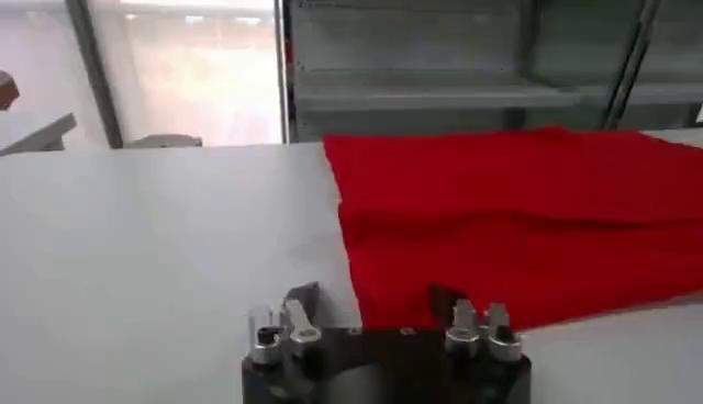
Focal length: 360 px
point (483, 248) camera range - 27 centimetres
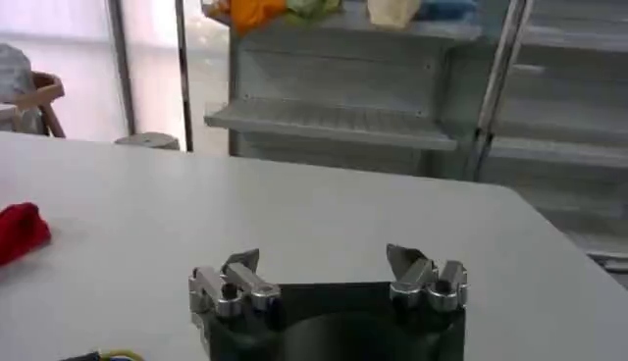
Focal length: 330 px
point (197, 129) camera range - 180 centimetres
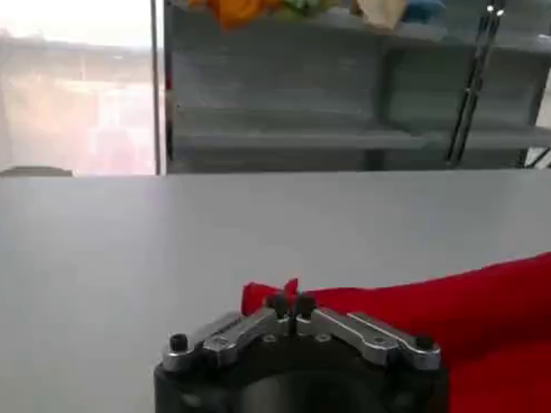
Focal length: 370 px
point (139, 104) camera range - 150 centimetres
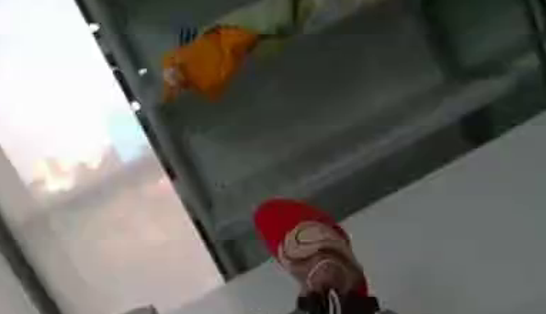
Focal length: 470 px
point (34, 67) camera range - 163 centimetres
